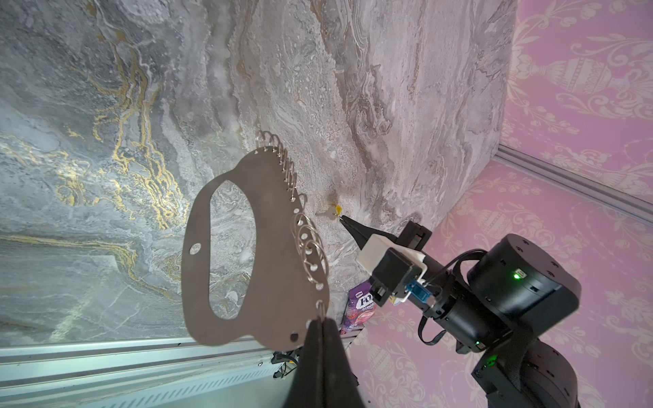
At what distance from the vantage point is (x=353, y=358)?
2.636 feet

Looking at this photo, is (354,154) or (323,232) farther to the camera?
(323,232)

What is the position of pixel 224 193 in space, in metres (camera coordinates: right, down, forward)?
(-0.105, -0.007, 0.243)

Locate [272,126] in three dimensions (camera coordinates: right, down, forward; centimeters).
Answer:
(-5.3, -7.1, 23.8)

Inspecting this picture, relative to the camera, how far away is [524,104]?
0.579m

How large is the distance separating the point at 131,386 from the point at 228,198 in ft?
0.904

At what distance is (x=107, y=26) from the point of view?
5.58 inches

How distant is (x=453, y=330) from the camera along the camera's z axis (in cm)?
25.7

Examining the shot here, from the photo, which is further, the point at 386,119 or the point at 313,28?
the point at 386,119

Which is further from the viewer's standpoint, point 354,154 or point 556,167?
point 556,167

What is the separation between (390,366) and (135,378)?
69.8cm

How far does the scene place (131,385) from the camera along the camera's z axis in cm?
29.6

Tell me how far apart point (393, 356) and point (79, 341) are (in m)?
0.776

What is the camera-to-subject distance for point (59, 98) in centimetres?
14.4

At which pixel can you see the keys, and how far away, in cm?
(330, 212), 36.9 cm

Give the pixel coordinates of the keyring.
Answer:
(268,254)

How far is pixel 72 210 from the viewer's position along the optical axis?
0.175 meters

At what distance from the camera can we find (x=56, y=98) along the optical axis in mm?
143

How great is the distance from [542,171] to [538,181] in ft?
0.095
